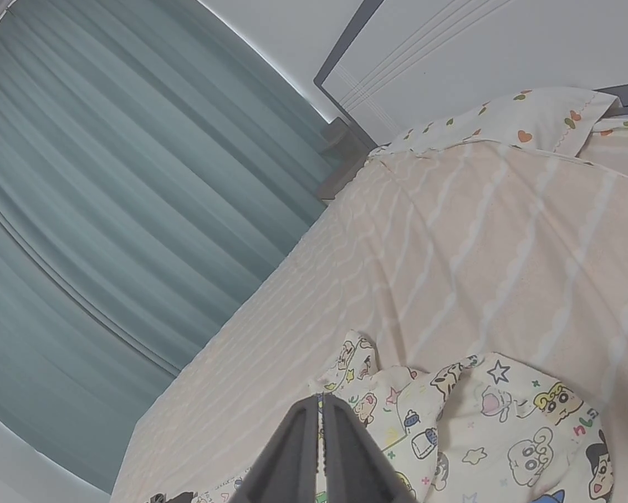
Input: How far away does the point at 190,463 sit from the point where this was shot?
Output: Approximately 24.4 inches.
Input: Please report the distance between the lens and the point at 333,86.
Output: Looks like 44.6 inches.
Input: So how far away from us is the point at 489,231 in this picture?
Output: It's 13.7 inches away.
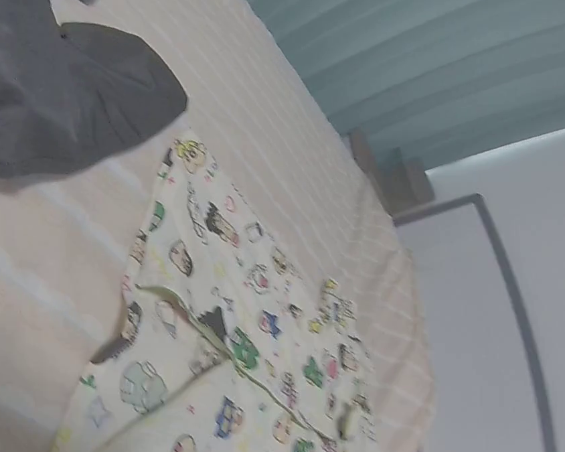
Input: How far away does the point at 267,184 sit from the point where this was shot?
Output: Approximately 24.6 inches.
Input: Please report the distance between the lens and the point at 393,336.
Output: Looks like 33.9 inches.
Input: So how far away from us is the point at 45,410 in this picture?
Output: It's 6.6 inches away.
